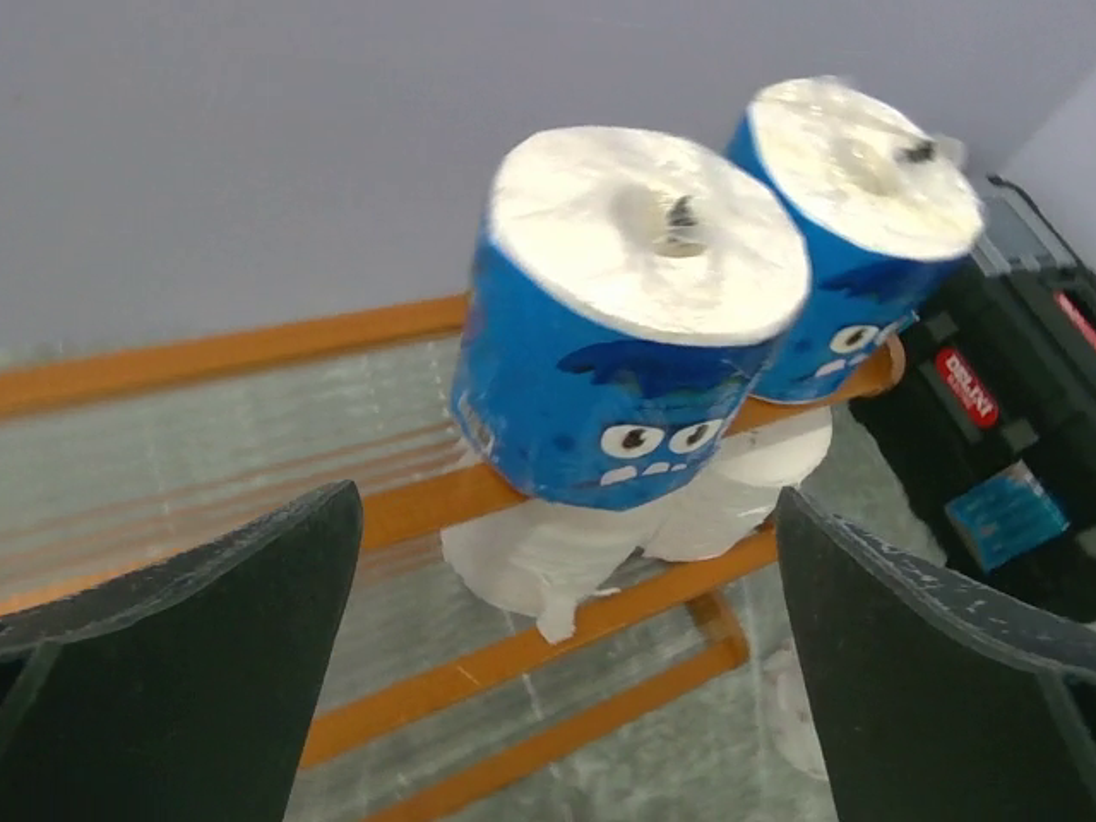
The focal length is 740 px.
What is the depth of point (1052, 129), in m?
0.761
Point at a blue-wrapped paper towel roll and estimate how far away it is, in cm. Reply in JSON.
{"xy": [641, 269], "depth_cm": 22.5}
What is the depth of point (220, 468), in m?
0.557
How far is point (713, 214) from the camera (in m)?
0.250
